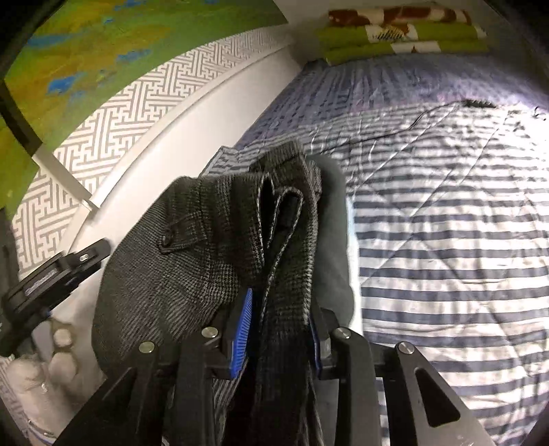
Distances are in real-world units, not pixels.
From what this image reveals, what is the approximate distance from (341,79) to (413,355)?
2.947 feet

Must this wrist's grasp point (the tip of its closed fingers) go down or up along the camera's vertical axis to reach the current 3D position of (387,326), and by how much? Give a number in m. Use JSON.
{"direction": "down", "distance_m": 0.049}

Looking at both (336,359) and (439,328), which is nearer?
(336,359)

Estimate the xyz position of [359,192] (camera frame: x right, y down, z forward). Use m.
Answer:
(0.121, -0.064, 0.290)

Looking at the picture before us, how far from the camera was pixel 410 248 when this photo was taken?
20.0 cm

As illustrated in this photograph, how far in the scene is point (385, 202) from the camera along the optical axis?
256mm

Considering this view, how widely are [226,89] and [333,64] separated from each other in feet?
2.065

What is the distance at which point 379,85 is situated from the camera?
466 mm

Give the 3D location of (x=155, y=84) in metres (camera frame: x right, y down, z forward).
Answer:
(-0.341, -0.423, 0.404)

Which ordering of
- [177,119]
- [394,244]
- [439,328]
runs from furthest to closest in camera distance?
[177,119], [394,244], [439,328]

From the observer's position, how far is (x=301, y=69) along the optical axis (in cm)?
106.6

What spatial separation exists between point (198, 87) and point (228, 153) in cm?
26.3

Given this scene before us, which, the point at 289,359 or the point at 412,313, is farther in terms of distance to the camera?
the point at 412,313

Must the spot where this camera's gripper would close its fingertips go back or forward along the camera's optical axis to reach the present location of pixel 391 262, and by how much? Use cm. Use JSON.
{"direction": "forward", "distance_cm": 7.3}

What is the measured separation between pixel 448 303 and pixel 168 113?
70.6cm

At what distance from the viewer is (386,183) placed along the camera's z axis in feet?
0.894

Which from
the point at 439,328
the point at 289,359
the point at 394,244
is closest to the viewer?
the point at 289,359

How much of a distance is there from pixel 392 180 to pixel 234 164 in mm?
422

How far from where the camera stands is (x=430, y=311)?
149 mm

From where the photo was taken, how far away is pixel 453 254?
166mm

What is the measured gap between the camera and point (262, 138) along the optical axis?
601 mm

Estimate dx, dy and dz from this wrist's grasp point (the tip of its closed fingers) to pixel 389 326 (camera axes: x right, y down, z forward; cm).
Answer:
(10.4, 4.8, 3.6)

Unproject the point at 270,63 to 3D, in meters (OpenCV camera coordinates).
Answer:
(-0.035, -0.873, 0.810)

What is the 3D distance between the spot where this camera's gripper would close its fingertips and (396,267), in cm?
14.1

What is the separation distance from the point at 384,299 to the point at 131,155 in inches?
23.25

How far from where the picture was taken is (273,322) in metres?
0.100

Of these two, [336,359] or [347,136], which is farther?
[347,136]
